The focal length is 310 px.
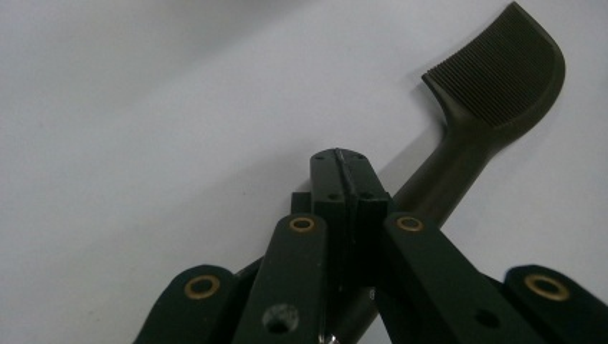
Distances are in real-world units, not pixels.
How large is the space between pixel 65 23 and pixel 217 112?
0.195 ft

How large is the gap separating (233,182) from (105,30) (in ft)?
0.234

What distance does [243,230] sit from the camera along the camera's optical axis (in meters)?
0.102

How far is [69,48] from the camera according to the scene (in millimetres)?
104

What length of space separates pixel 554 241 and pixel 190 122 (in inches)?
6.40

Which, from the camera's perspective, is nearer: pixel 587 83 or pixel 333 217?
pixel 333 217

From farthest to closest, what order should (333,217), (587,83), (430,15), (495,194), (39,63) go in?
(587,83)
(430,15)
(495,194)
(39,63)
(333,217)

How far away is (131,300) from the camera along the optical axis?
8.7 cm

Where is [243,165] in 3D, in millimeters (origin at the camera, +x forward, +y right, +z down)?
(109, -21, -2)

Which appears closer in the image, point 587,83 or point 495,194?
point 495,194

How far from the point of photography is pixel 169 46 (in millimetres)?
115

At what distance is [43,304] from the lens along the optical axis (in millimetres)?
82

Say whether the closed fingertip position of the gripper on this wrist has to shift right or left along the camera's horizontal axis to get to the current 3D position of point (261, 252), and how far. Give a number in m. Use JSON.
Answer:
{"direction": "left", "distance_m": 0.024}

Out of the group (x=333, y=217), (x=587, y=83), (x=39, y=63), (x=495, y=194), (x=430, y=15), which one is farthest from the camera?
(x=587, y=83)

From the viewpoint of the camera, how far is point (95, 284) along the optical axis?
0.283 ft

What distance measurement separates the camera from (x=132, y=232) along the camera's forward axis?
9.3 centimetres

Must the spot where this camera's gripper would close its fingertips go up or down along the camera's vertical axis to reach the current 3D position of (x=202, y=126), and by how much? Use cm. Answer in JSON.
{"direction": "up", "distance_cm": 1.8}

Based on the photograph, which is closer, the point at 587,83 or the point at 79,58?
the point at 79,58

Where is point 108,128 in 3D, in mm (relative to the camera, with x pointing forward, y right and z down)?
(100, -63, -14)

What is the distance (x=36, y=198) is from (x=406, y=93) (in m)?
0.141

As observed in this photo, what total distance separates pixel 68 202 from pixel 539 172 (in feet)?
0.634

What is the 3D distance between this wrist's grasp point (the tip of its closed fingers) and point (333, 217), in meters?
0.035

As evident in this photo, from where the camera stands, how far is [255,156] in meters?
0.111

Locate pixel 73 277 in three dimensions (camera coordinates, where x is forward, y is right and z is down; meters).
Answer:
(0.085, -0.064, 0.029)

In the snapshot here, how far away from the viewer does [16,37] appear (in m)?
0.101

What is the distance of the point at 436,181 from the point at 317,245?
0.198 ft

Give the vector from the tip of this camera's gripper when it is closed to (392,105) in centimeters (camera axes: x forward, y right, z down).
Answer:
(2.5, 2.9, -3.1)
